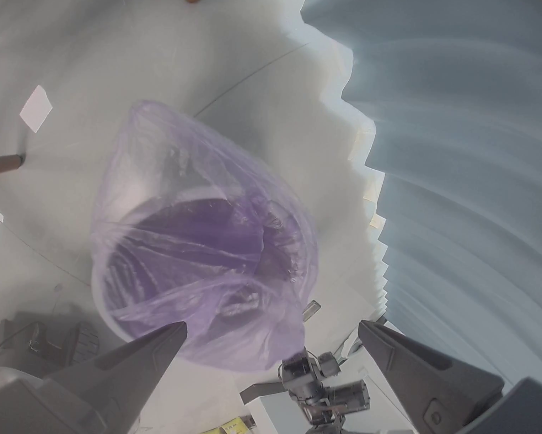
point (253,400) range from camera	33.2 in
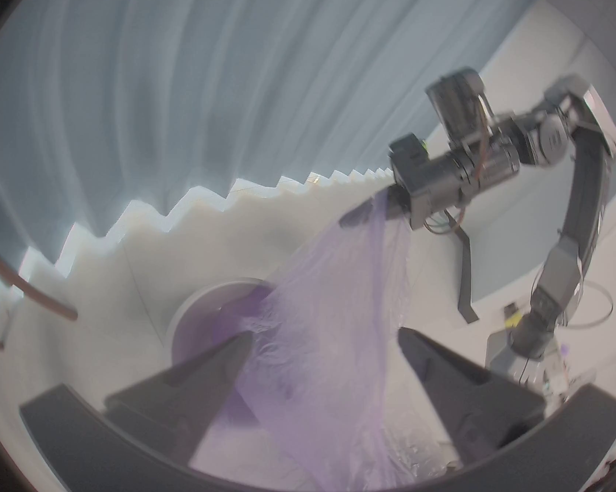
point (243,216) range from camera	26.3 in
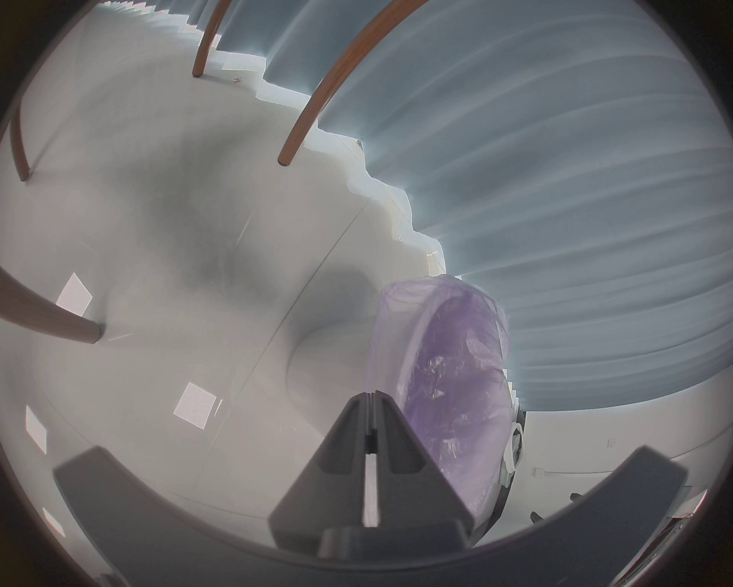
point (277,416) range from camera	10.2 in
